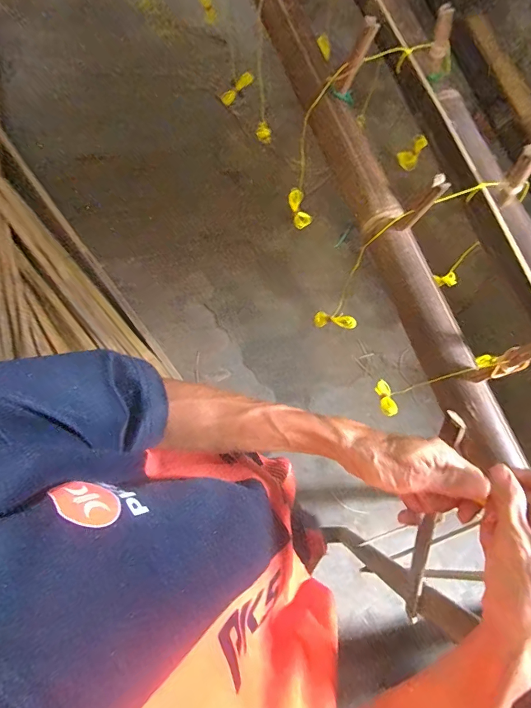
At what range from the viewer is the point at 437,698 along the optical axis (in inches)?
10.78

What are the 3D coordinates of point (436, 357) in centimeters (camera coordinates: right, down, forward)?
(18.0, 0.3, 42.8)

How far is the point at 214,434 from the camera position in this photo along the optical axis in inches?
14.01

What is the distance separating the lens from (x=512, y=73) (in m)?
1.414

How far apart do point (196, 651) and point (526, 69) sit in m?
1.851

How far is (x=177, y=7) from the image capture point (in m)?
1.165

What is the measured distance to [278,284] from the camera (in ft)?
4.464

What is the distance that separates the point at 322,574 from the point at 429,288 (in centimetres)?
104.3

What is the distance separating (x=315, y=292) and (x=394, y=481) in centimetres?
107.6

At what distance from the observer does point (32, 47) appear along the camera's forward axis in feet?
4.132

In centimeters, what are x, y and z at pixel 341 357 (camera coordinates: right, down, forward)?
(24.8, 1.2, 132.1)

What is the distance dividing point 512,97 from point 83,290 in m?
1.640

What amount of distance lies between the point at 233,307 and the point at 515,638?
1.197 meters

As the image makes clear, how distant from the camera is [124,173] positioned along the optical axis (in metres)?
1.402

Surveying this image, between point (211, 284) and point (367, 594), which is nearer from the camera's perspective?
point (367, 594)

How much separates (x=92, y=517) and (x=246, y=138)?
1.444 metres

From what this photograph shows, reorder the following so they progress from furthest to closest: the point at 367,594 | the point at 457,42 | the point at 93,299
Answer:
the point at 457,42 > the point at 93,299 > the point at 367,594

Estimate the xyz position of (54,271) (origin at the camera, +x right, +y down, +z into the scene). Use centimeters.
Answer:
(-69.6, -27.3, 133.7)

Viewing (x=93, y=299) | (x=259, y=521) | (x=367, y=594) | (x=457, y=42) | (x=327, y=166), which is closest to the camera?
(x=259, y=521)

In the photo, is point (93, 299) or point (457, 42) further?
point (457, 42)

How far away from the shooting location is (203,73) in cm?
133.0

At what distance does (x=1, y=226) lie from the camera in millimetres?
1248

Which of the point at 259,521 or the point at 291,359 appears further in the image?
the point at 291,359
